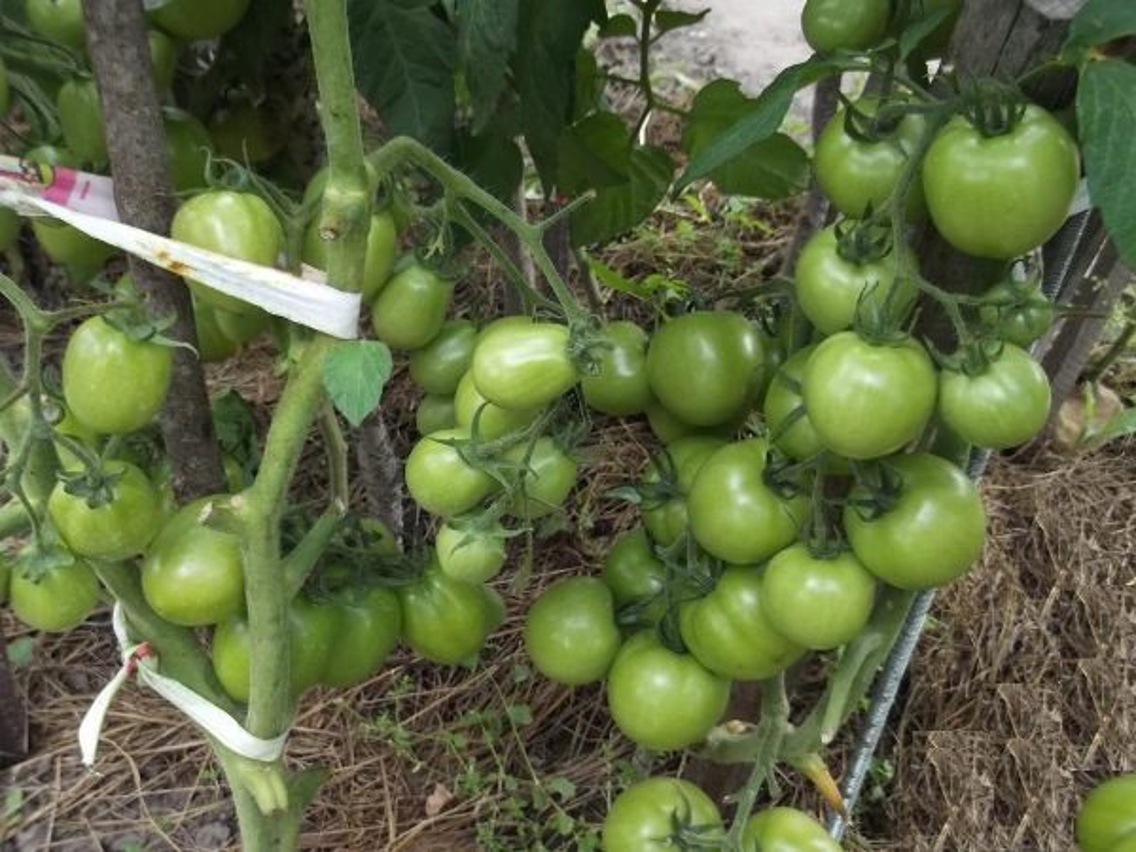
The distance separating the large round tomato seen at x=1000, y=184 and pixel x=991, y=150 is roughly 1.5 centimetres.
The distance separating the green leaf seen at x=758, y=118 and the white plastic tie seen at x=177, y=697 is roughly 41.9 centimetres.
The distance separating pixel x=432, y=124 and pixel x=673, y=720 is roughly 32.6 centimetres.
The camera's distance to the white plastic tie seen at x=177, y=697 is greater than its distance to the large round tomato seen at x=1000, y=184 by 19.0 centimetres.
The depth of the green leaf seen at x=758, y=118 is 78.3 centimetres.
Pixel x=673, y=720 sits 90.4 centimetres from the camera.
